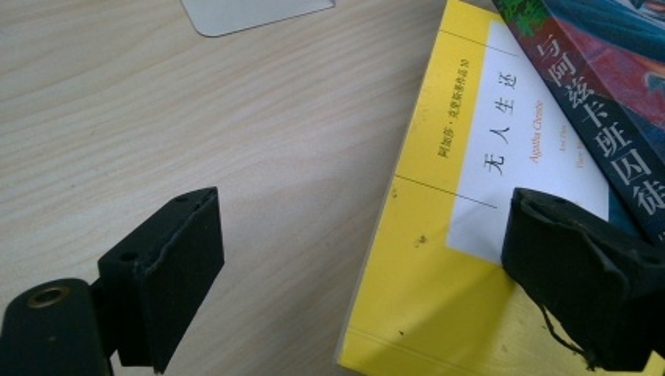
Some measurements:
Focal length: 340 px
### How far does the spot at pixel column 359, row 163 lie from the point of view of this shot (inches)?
About 6.4 inches

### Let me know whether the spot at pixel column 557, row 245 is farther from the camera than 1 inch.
Yes

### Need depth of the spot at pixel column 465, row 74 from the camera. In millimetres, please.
About 140 millimetres

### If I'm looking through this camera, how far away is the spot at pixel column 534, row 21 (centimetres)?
About 14.9 centimetres

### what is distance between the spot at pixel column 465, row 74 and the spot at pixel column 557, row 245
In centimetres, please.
About 9.0 centimetres

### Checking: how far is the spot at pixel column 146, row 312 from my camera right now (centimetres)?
About 6.1 centimetres

